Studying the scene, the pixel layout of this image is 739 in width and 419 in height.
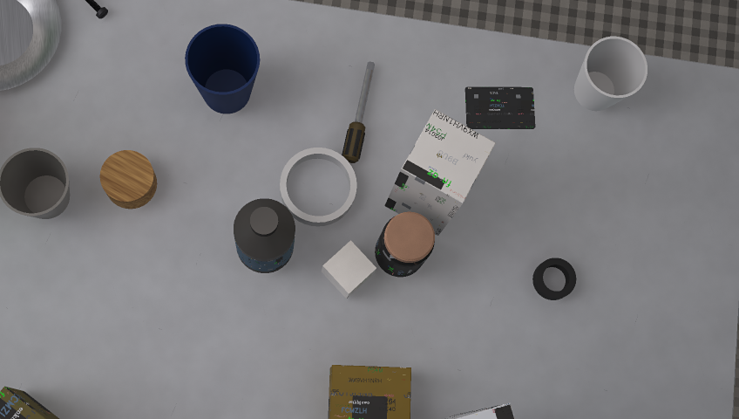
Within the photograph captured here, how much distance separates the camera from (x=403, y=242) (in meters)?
1.25

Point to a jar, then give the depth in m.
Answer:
(404, 243), 1.247 m

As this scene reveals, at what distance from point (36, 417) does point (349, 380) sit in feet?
1.10

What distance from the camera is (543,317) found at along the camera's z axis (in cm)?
135.3

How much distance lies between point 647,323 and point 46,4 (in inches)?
32.27

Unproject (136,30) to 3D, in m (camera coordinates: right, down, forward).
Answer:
(-0.285, -0.218, 1.386)

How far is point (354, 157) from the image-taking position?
1.35 metres

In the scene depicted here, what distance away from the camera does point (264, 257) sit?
4.060 feet

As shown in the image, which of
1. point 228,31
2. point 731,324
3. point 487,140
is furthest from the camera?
point 731,324

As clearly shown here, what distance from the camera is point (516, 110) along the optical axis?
1404mm

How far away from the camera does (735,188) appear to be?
4.618 ft

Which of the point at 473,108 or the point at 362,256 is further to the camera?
the point at 473,108

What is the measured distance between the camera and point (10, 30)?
1.37 metres

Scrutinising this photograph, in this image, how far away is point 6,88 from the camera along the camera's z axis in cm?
134.3

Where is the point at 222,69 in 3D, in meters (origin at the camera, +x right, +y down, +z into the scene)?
(-0.179, -0.170, 1.380)

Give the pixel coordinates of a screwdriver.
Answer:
(357, 125)

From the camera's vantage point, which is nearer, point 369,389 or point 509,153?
point 369,389

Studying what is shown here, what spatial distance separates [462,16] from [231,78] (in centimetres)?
88.9

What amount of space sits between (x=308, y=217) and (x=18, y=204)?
0.33 meters
